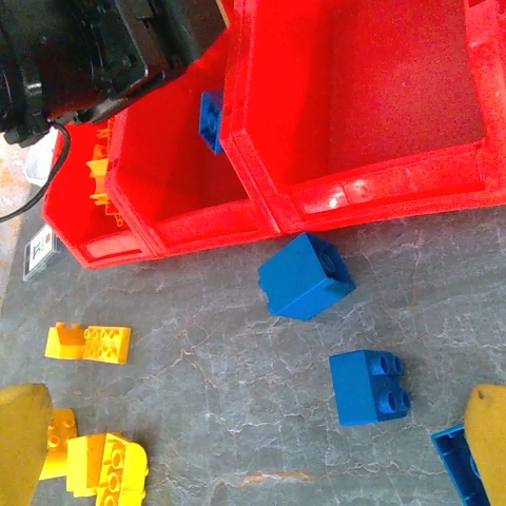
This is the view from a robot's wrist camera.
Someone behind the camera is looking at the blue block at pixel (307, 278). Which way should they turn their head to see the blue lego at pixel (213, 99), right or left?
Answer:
left
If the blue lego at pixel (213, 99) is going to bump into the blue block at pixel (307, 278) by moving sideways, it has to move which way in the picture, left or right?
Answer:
right
